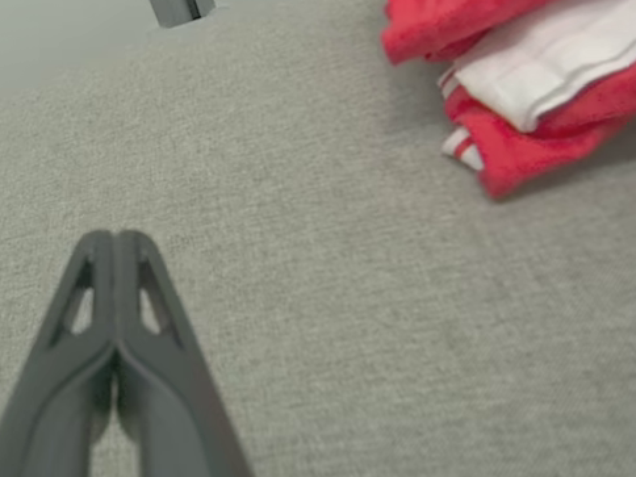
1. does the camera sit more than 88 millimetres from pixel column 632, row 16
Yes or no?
Yes
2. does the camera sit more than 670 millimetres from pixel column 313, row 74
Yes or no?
No
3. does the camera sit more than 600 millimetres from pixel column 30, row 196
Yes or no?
No
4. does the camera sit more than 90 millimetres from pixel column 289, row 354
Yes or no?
Yes
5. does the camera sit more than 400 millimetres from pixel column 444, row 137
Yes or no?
No
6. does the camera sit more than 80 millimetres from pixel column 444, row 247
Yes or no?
Yes
